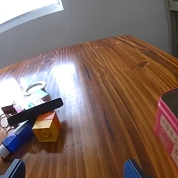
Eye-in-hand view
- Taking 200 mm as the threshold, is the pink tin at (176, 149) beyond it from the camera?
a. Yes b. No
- b
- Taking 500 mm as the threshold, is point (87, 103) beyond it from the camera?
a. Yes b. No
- b
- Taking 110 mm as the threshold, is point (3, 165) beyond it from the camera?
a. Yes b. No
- a
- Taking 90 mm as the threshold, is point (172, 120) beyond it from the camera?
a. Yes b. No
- a
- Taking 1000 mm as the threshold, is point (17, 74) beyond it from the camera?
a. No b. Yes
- a
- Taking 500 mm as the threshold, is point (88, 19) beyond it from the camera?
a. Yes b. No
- a
